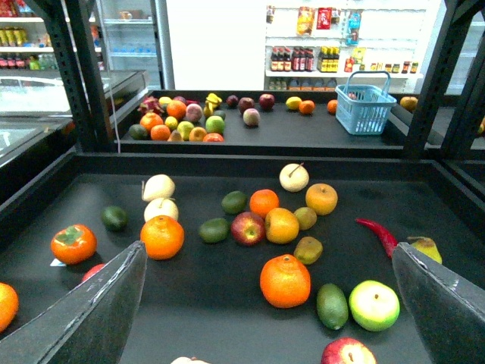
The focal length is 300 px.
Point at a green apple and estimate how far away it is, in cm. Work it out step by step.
Pixel: (373, 301)
Edge pixels: (357, 322), (391, 288)
Span in the image = √((391 - 357)² + (322 - 288)²) = 48 px
Physical span ≈ 8.9 cm
Distance from the camera = focal length · physical span / span in the image = 300 · 8.9 / 48 = 55.6 cm
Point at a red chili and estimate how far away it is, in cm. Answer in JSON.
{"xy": [389, 242], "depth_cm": 68.8}
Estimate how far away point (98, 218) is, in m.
0.815
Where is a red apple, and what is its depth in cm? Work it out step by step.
Pixel: (248, 231)
Edge pixels: (233, 221), (265, 237)
Span in the image = √((265 - 233)² + (237 - 221)²) = 36 px
Physical span ≈ 8.1 cm
Distance from the camera = focal length · physical span / span in the image = 300 · 8.1 / 36 = 67.5 cm
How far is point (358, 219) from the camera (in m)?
0.783
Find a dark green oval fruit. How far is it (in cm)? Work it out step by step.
Pixel: (214, 230)
Edge pixels: (199, 234), (230, 227)
Span in the image = √((230 - 199)² + (234 - 227)²) = 32 px
Physical span ≈ 7.4 cm
Distance from the camera = focal length · physical span / span in the image = 300 · 7.4 / 32 = 69.4 cm
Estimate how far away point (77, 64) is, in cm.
88.7
